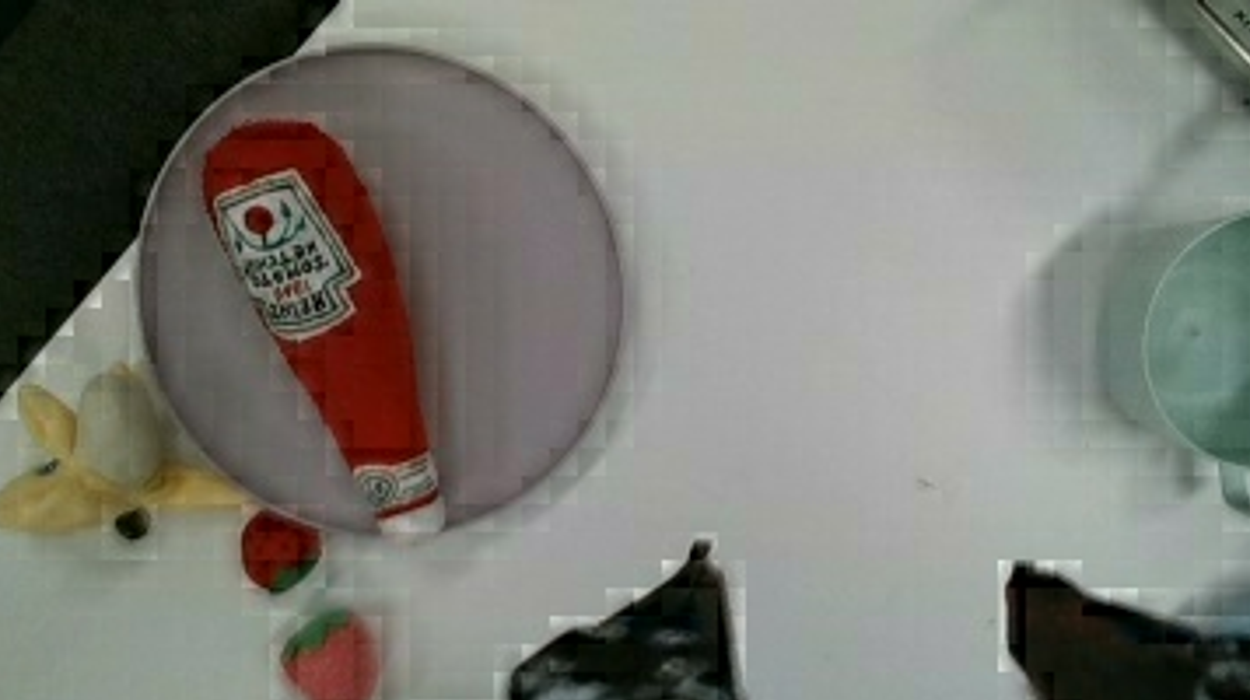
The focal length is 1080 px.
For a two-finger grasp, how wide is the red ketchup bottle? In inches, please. 2.3 inches
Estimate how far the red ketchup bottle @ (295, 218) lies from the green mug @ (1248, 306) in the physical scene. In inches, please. 18.6 inches
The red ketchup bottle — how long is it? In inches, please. 7.9 inches
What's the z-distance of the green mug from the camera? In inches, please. 22.1 inches
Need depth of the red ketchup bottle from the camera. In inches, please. 18.6 inches
